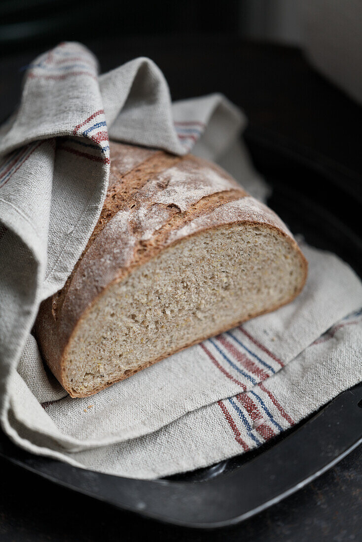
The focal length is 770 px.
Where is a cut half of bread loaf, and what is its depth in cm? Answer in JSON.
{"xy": [165, 269], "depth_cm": 51.3}
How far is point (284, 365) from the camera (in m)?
0.545
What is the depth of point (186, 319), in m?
0.546
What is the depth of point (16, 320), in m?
0.471
